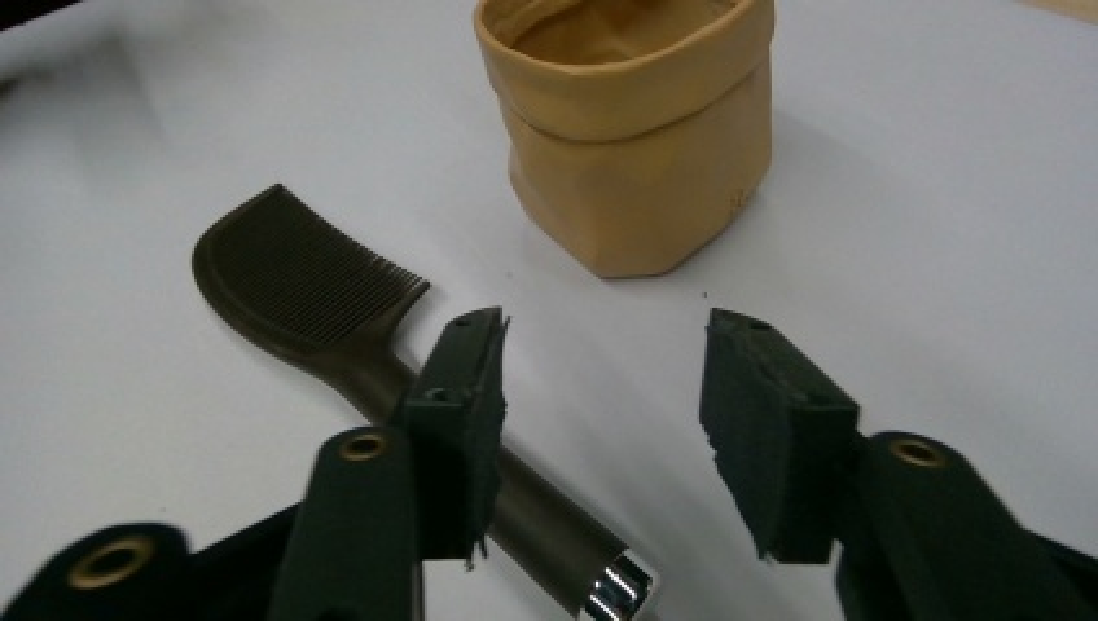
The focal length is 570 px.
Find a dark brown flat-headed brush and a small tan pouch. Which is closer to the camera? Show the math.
Dark brown flat-headed brush: pixel (314, 298), depth ≈ 19.1 cm
Small tan pouch: pixel (630, 78), depth ≈ 12.4 cm
Depths: 12.4 < 19.1
Closer to the camera: small tan pouch
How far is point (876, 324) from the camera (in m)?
0.161
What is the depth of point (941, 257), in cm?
17.0
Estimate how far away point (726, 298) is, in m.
0.174
